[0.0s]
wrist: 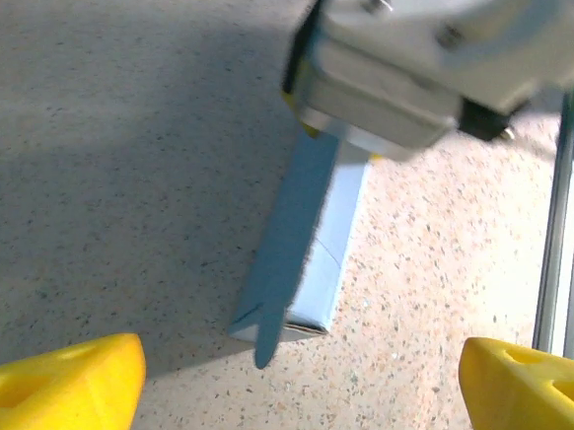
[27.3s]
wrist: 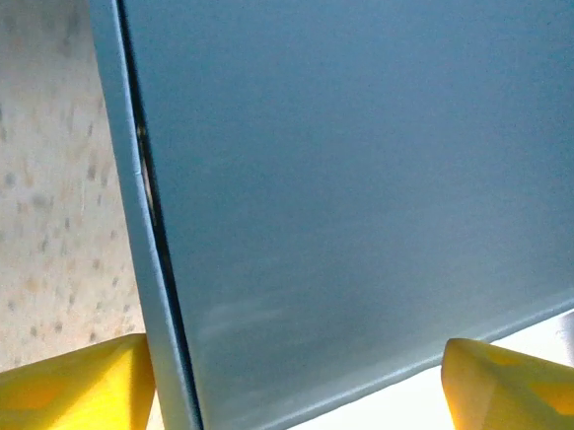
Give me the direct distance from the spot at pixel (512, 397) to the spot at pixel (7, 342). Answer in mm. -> Straight line: 138 millimetres.
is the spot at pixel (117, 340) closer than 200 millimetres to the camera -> yes
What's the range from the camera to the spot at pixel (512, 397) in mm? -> Close to 63 millimetres.
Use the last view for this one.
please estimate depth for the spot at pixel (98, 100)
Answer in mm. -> Maybe 121 millimetres.
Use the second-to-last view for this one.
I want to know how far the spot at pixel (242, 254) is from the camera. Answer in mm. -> The depth is 302 millimetres.
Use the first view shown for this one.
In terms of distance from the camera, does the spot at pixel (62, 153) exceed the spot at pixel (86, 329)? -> yes
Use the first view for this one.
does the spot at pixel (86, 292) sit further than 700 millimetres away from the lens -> no
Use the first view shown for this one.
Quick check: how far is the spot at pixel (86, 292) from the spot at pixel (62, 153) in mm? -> Somewhere around 126 millimetres.
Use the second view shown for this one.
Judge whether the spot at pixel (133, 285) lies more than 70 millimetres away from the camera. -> yes
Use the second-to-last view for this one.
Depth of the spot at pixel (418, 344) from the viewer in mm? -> Approximately 281 millimetres.
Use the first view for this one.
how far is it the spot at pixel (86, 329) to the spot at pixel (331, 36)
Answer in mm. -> My estimate is 271 millimetres.
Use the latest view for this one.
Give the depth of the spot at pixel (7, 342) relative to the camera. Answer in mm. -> 121 millimetres.
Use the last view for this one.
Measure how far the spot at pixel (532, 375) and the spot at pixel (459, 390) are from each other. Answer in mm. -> About 18 millimetres.
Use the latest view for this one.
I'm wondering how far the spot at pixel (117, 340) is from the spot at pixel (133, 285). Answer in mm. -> About 51 millimetres, straight-line.
